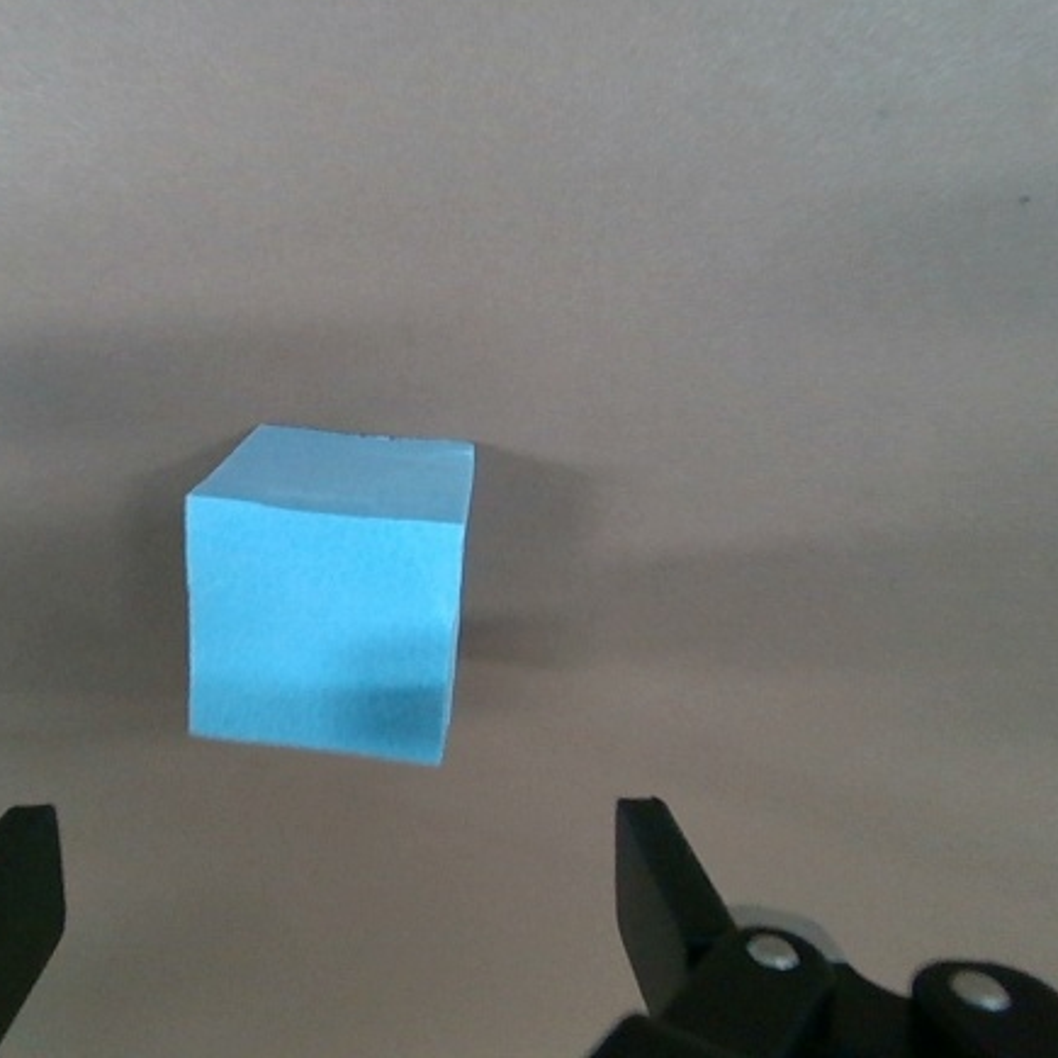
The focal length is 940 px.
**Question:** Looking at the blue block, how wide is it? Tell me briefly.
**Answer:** The blue block has a width of 5.8cm.

